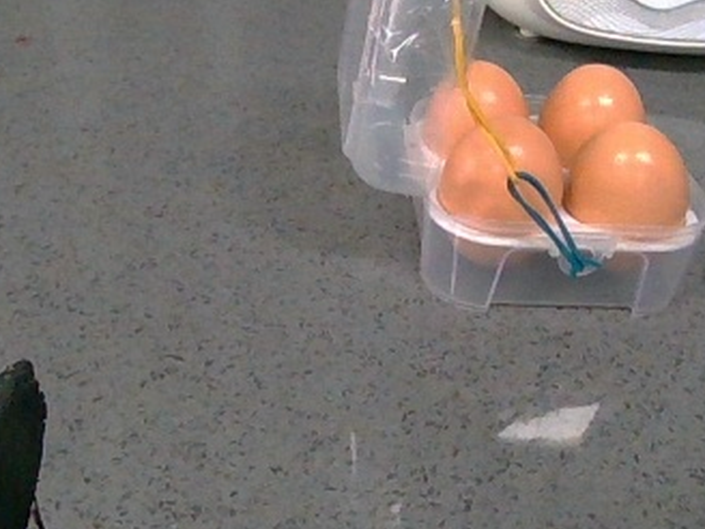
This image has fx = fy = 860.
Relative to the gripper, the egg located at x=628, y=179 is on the right.
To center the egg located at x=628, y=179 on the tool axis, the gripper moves 9.6 cm to the right and 6.3 cm down.
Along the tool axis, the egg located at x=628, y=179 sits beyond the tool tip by 17.6 cm.
